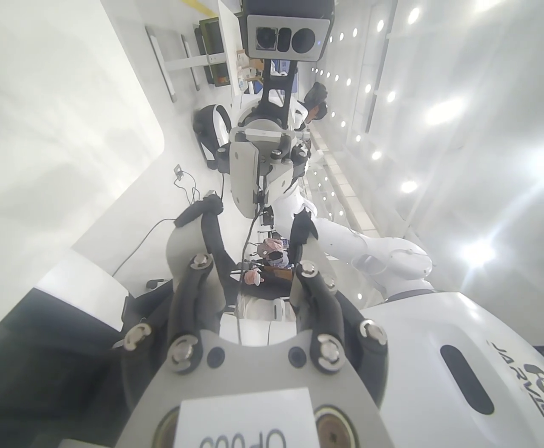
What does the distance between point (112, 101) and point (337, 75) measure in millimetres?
7386

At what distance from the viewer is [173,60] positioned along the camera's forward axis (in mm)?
1630

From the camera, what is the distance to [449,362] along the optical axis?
26.0 cm

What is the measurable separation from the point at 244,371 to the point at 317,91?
250.1 cm

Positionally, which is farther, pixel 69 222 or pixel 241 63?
pixel 241 63

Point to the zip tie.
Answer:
[251,231]

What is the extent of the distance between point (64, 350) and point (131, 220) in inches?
32.71

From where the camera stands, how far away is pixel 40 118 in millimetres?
247

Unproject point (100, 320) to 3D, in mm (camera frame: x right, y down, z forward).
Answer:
(-516, 313, 607)

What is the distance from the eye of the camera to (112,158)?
1.143 feet

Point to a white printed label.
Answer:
[246, 420]

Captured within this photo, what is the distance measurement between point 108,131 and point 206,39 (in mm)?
2771

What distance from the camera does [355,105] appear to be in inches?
222.40

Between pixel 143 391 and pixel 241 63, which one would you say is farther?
pixel 241 63

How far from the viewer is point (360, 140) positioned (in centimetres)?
564.2

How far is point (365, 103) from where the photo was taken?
527.3 centimetres

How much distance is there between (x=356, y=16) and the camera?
16.050ft

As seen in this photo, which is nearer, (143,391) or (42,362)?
(143,391)

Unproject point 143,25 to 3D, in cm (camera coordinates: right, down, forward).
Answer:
(-87.6, -145.8, 139.9)
